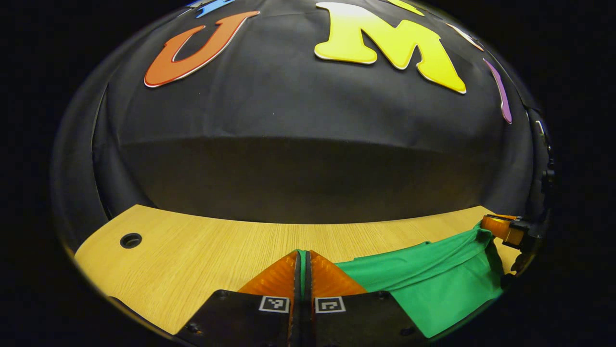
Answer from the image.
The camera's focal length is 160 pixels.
Question: What's farther from the viewpoint: the point at (266, 92) or the point at (371, 192)?
Answer: point at (371, 192)

Question: Let me know the depth of the point at (283, 175). Report lengths in inches.
Answer: 8.5

Question: Which one's nearer, the point at (360, 164) or the point at (332, 89)?
Answer: point at (332, 89)

Question: Could you work out the distance between the point at (371, 192) and the point at (266, 92), in inches?
Answer: 9.2

